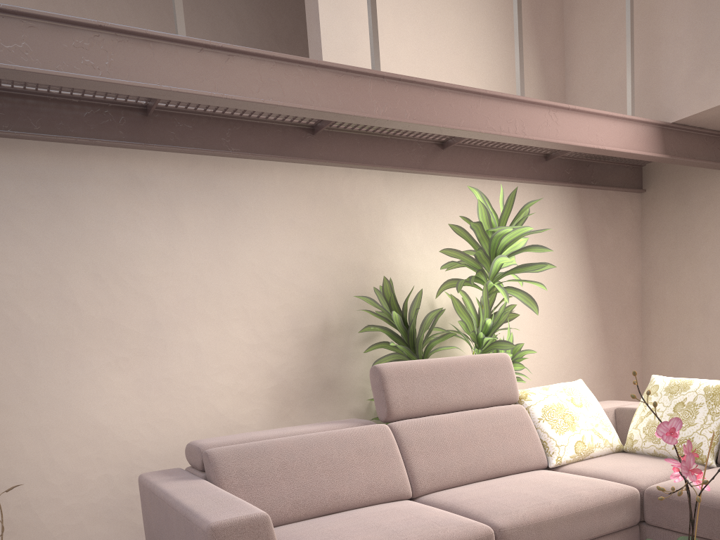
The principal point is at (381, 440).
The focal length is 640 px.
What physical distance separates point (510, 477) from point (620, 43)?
10.3 feet

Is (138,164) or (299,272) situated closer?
(138,164)

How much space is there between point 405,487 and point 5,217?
82.9 inches

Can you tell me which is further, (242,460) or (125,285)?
(125,285)

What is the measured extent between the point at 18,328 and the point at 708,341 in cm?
434

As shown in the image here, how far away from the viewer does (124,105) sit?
9.75 feet

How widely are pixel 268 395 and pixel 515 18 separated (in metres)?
2.32

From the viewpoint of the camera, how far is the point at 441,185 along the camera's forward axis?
3.94 metres

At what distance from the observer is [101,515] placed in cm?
311

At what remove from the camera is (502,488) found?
268 cm

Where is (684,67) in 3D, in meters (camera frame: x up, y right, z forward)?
(2.20, 1.79, 3.76)

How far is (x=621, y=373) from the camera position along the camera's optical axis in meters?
4.96

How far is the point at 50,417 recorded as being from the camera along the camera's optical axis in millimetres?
2951

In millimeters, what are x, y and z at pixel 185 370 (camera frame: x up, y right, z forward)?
(354, -997, 3248)

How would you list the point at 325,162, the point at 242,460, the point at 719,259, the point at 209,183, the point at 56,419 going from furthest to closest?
the point at 719,259 > the point at 325,162 > the point at 209,183 > the point at 56,419 > the point at 242,460

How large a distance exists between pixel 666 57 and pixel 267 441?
11.3 ft

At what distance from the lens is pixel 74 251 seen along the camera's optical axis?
2940 millimetres

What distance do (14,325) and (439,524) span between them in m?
2.10

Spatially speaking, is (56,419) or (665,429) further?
(56,419)

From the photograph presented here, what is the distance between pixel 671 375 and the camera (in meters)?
4.87

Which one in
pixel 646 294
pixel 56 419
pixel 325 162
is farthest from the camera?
pixel 646 294

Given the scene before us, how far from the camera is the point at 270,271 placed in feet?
11.2

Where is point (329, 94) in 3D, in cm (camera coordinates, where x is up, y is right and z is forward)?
(150, -23, 276)
